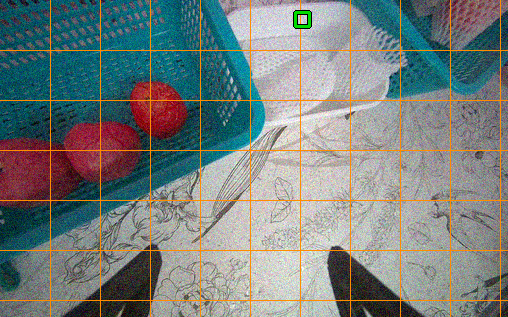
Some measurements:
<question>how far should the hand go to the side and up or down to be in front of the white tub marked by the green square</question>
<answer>Right 0.094 m, up 0.143 m.</answer>
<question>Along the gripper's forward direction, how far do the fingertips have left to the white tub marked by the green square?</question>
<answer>Roughly 0.291 m.</answer>
